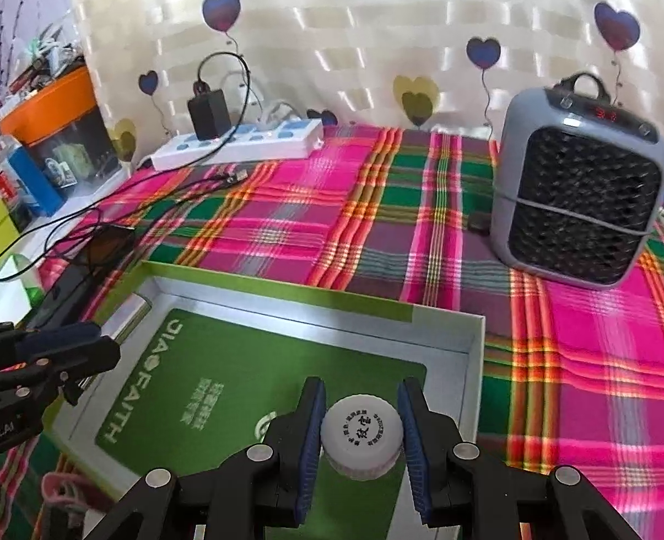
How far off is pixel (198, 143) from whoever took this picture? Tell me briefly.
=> About 43.2 centimeters.
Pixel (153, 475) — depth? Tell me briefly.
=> Looks like 6.0 centimeters.
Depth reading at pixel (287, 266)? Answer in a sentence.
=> It's roughly 25.3 centimeters from the lens.
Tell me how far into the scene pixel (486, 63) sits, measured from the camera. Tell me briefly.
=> 32.4 centimeters or so.
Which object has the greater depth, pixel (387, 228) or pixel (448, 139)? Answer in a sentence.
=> Pixel (448, 139) lies farther out.
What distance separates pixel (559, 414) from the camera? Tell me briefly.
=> Roughly 14.2 centimeters from the viewpoint.
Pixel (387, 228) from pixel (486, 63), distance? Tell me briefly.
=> Just about 26.5 centimeters.
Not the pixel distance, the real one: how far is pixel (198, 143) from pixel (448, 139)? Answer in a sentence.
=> I get 33.8 centimeters.
